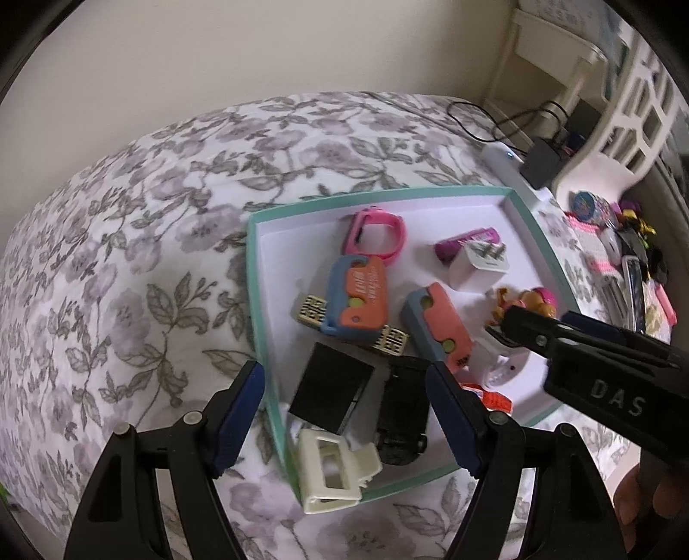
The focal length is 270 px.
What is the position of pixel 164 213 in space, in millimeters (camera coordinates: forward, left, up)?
(246, 208, 96)

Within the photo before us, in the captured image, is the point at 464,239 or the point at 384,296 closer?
the point at 384,296

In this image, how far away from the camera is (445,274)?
0.750ft

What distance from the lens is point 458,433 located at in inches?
3.06

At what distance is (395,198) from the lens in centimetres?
23.9

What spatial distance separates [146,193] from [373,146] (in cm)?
30.7

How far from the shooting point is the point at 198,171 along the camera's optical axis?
267mm

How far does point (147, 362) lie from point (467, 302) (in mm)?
292

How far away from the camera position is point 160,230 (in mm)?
238

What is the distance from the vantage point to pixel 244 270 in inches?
8.82

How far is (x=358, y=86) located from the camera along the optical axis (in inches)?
15.26

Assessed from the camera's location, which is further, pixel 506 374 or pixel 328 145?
pixel 328 145

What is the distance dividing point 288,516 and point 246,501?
3.4 centimetres

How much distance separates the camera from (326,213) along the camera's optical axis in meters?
0.234

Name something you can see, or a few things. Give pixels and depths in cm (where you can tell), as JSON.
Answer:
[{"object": "black toy car", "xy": [402, 414], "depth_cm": 15.5}, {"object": "cream clip", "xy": [331, 474]}, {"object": "floral-covered bed", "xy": [129, 259], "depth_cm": 22.3}, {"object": "black square box", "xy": [329, 394], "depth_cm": 15.8}]

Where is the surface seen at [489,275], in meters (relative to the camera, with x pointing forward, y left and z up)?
(0.192, -0.119, 0.017)

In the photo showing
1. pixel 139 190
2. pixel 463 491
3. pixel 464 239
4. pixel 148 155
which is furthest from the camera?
pixel 148 155

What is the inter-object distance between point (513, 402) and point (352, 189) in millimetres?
263
